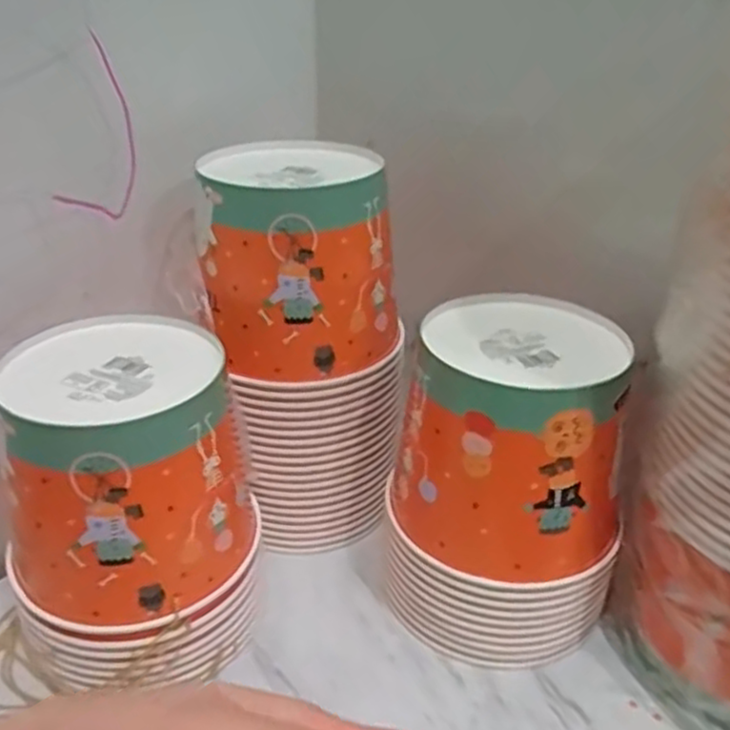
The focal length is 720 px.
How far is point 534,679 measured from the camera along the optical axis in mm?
476

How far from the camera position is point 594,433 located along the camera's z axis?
41.4 centimetres

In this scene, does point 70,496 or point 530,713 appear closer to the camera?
point 70,496

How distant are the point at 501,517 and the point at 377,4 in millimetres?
418

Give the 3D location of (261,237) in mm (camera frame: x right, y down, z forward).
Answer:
(-66, -81, 460)

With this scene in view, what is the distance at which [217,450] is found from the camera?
1.400ft

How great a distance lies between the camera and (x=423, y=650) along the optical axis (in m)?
0.50

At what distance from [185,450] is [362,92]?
0.36m

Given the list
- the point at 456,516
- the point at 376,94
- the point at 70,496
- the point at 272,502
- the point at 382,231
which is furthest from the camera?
the point at 376,94

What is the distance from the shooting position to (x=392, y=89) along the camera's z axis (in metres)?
0.60

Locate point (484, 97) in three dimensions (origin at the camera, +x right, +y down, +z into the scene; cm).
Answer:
(9.5, -21.2, 57.4)

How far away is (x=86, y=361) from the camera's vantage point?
446 millimetres

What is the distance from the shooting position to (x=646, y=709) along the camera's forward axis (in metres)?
0.46

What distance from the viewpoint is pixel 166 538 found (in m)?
0.41

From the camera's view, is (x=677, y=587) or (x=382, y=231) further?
(x=382, y=231)

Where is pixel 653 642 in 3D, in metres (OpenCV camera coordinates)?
(0.180, 0.174, 0.453)

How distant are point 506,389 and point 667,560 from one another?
0.467 ft

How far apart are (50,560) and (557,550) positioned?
0.30 meters

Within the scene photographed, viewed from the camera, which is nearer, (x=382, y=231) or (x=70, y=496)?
(x=70, y=496)

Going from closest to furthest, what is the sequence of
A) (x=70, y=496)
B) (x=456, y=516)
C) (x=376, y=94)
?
(x=70, y=496) → (x=456, y=516) → (x=376, y=94)

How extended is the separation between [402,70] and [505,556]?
393 mm

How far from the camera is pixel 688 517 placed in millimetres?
394

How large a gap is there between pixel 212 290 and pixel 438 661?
11.61 inches
